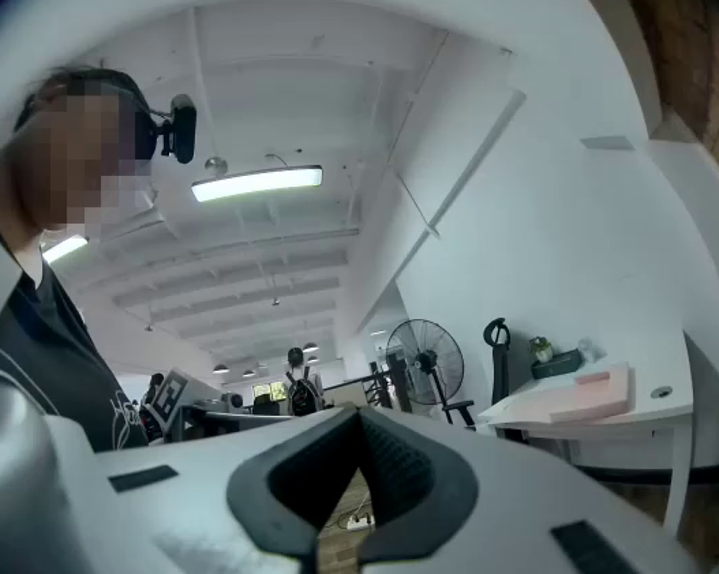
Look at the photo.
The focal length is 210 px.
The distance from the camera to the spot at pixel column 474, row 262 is 1.38 m.
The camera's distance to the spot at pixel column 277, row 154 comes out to 2.00 m.
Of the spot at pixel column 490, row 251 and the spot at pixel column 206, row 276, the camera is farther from the spot at pixel column 206, row 276.
